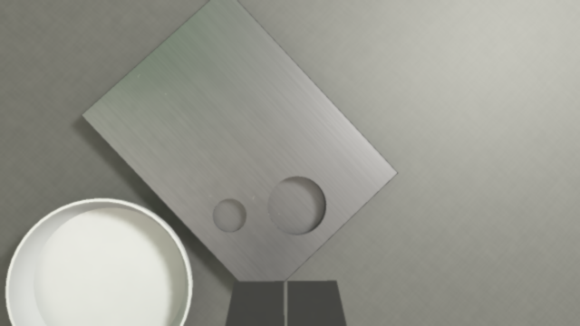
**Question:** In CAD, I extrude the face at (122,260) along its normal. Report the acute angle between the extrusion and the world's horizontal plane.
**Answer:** 90°

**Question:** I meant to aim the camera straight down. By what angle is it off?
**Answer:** 4°

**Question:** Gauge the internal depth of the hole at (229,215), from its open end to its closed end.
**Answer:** 0.2 inches

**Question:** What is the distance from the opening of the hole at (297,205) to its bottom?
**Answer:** 0.3 inches

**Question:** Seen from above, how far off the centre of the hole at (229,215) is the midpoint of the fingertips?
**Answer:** 1.1 inches

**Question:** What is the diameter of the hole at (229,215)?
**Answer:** 0.7 inches

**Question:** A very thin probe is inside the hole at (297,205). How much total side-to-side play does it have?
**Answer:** 1.2 inches

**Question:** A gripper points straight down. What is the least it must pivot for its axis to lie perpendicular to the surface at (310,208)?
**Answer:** 0°

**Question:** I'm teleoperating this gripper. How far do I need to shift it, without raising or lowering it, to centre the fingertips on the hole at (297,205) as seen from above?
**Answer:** 1.0 inches

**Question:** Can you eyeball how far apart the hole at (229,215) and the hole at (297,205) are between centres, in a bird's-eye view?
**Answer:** 1.4 inches

